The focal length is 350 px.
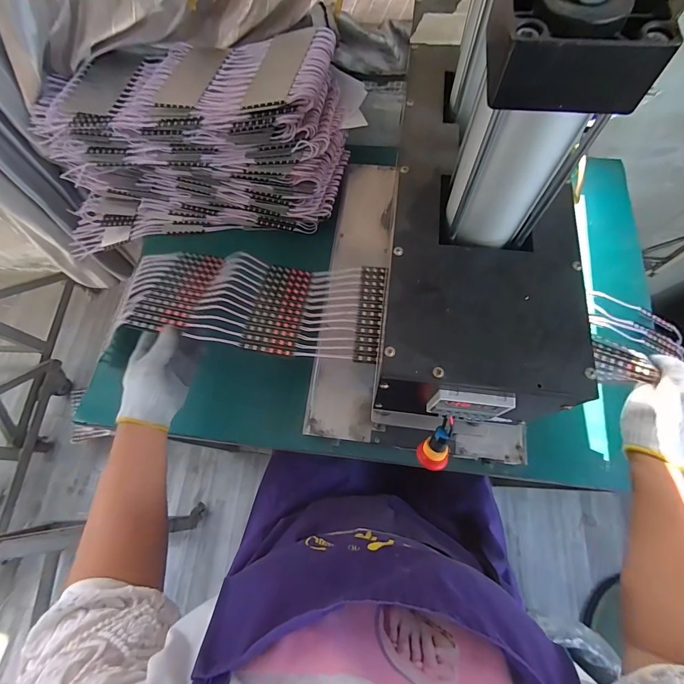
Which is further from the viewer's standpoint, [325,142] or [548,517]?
[548,517]

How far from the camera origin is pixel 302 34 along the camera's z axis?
0.57 meters

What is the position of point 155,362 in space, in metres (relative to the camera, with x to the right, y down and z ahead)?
(-0.240, 0.026, 0.453)

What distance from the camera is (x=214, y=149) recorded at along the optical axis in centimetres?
58.0

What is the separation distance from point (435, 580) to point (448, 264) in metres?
0.21

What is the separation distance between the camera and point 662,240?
3.158ft

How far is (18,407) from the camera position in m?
1.25

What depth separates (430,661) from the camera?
21.7 cm

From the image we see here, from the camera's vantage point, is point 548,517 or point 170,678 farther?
point 548,517

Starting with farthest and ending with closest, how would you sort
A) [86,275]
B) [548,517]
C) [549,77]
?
[548,517] → [86,275] → [549,77]

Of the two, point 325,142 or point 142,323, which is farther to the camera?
point 325,142

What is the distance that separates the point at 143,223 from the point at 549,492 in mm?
1369

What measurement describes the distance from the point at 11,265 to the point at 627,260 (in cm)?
214.5

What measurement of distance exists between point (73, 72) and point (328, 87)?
1.410 ft

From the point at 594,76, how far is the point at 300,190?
1.701 feet

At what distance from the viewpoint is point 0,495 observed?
115.9 cm

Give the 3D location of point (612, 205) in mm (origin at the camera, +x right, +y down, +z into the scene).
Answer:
(503, -254, 654)

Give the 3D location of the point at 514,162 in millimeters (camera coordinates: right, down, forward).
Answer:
(96, -100, 196)

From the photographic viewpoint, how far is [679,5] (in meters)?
0.53

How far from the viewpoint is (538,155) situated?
189 millimetres

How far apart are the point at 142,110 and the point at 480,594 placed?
780 millimetres

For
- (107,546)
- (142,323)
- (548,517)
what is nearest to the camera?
(107,546)

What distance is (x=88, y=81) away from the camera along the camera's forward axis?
24.18 inches
